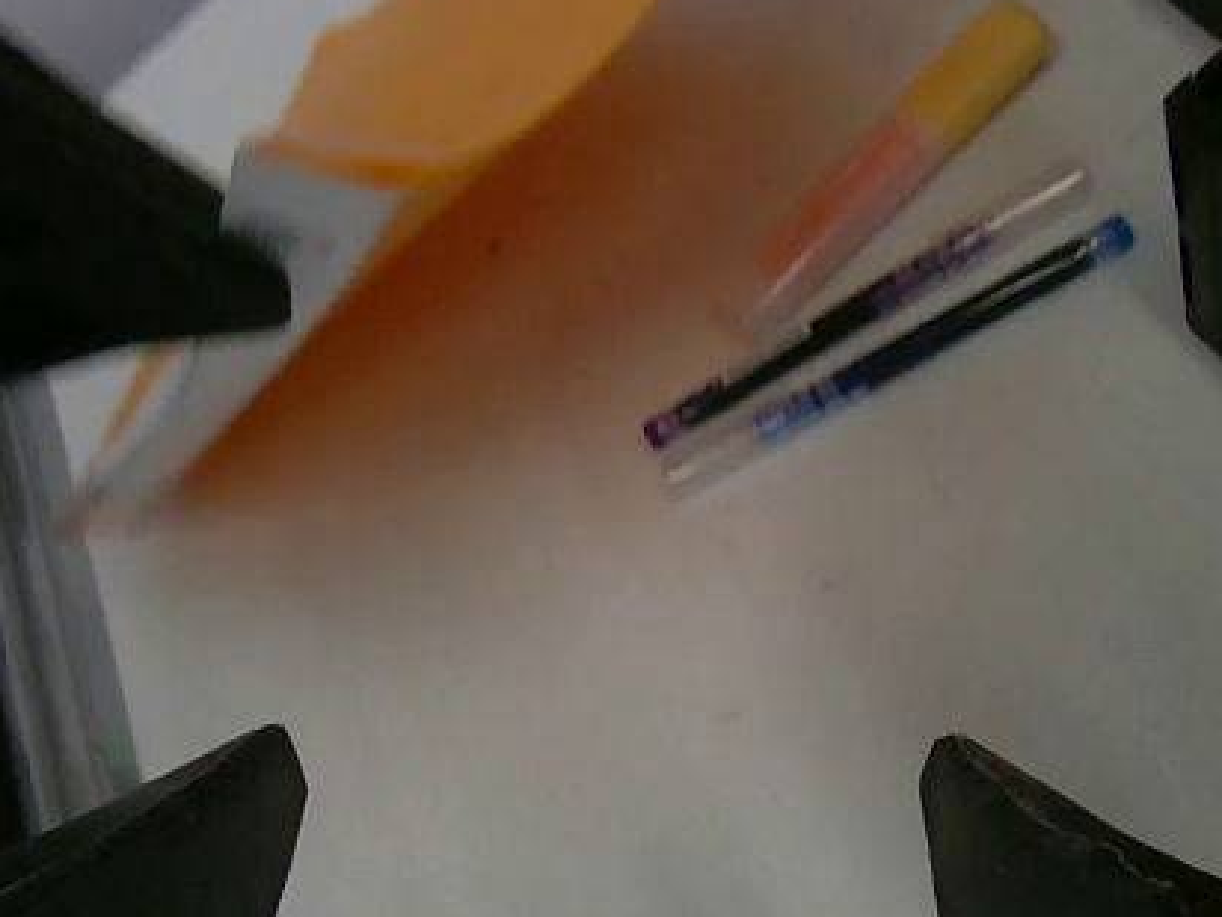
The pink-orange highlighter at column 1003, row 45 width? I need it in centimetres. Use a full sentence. The real width of the pink-orange highlighter at column 1003, row 45 is roughly 2.1 centimetres.
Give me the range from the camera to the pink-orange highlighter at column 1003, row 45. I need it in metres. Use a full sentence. The camera is separated from the pink-orange highlighter at column 1003, row 45 by 0.321 metres.
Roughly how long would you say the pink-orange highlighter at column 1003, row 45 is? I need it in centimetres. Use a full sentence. The physical length of the pink-orange highlighter at column 1003, row 45 comes to roughly 11.5 centimetres.
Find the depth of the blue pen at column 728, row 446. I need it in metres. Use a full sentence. Measured from the camera, the blue pen at column 728, row 446 is 0.345 metres away.
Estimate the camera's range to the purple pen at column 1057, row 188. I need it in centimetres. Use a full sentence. The purple pen at column 1057, row 188 sits 31.9 centimetres from the camera.
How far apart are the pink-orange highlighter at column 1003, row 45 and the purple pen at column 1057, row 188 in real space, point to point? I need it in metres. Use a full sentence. The pink-orange highlighter at column 1003, row 45 and the purple pen at column 1057, row 188 are 0.043 metres apart.
